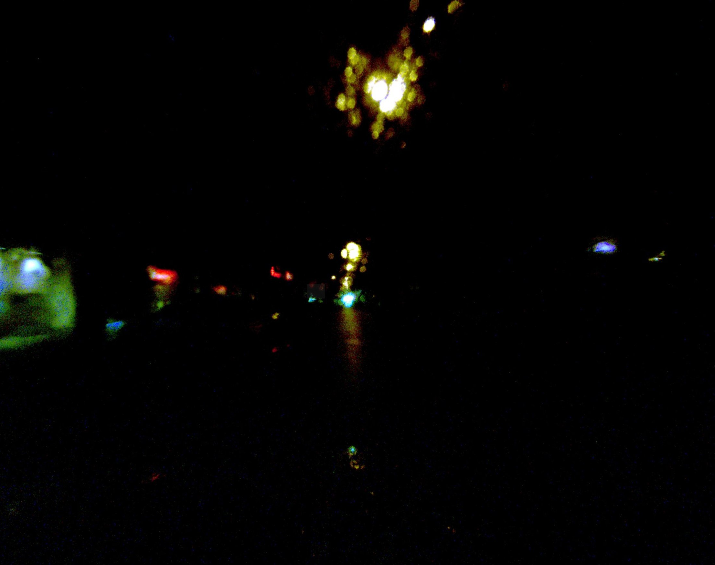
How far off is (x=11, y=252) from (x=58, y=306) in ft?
7.75

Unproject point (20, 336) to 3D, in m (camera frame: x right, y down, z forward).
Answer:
(-11.04, 1.78, 8.93)

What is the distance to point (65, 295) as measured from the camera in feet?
33.0

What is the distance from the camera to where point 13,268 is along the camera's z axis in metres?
8.83

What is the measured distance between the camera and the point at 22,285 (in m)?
9.08

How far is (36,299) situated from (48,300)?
0.31 meters

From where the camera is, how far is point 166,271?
17161 mm

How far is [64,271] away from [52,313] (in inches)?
62.0

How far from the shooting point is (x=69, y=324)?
33.0 ft

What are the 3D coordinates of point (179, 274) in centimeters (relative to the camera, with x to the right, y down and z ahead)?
(-1157, -45, 1833)

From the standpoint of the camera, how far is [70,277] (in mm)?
10138

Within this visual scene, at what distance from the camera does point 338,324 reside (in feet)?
56.5

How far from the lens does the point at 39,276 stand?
31.8ft

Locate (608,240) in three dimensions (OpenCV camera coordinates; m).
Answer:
(8.65, -1.40, 10.81)

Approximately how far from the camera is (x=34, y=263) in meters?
9.49

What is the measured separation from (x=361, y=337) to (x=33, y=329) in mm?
11433

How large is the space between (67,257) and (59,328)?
2.58 meters
